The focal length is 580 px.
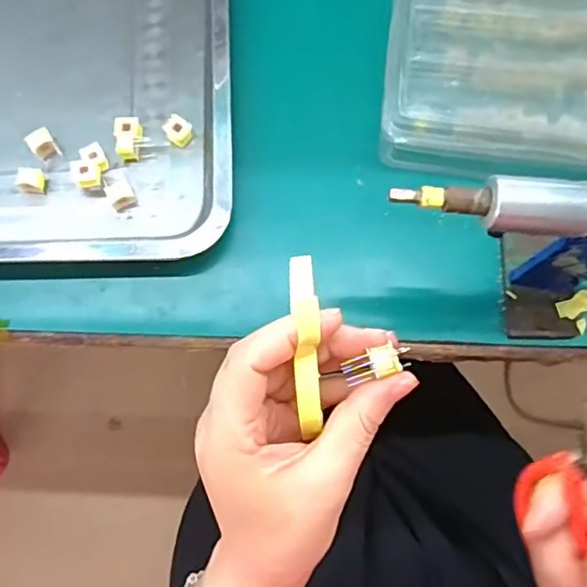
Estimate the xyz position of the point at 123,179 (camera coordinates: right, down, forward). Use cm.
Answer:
(-11.4, -7.6, 37.9)

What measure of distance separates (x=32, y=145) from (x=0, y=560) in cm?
94.3

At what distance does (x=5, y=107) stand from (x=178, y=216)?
0.151 metres

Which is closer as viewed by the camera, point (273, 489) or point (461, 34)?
point (273, 489)

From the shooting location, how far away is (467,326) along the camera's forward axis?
38.0cm

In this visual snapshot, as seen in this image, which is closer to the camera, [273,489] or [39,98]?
[273,489]

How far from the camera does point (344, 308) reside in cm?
38.6

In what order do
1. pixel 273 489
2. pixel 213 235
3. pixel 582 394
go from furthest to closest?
pixel 582 394
pixel 213 235
pixel 273 489

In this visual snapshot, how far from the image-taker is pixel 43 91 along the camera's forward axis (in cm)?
40.1

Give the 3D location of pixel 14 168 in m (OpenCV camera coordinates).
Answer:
(-0.189, -0.084, 0.376)

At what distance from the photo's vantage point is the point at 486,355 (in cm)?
37.8

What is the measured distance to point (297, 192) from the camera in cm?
40.2

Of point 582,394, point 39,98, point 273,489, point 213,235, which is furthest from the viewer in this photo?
point 582,394

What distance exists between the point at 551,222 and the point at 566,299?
12.9 centimetres

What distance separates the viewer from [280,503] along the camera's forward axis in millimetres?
237

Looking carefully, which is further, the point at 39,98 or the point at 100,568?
the point at 100,568

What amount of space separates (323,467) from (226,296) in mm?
161

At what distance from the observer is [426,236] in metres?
0.391

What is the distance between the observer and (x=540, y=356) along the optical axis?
0.382m

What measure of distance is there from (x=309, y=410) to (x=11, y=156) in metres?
0.277

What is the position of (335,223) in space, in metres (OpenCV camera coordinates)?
(0.027, -0.046, 0.393)

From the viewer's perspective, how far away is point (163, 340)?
0.368 metres

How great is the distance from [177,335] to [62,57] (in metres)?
0.223
